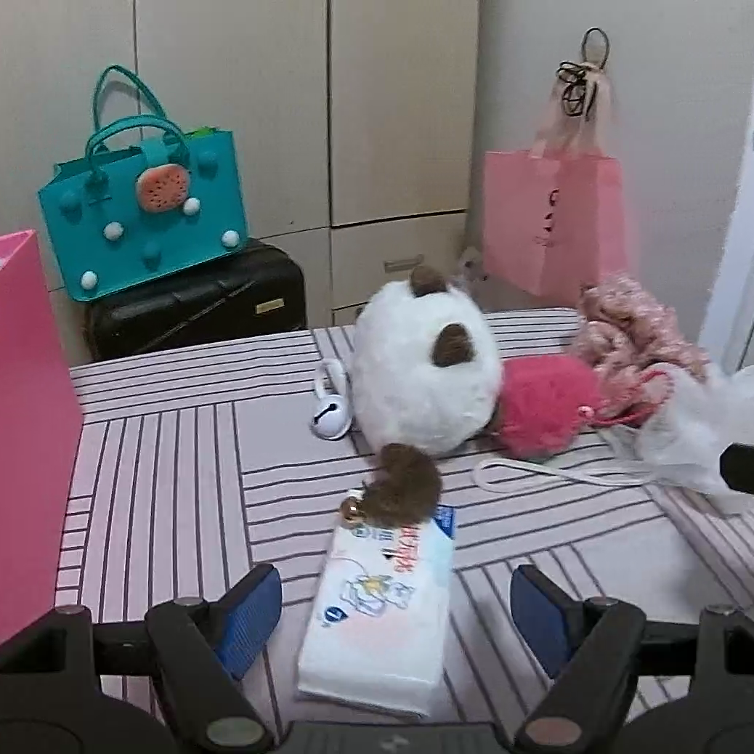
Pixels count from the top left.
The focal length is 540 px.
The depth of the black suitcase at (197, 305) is 29.4 in.
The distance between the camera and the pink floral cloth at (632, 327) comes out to 11.7 in.
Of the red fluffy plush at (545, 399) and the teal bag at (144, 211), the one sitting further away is the teal bag.
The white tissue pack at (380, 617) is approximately 1.7 in in width.
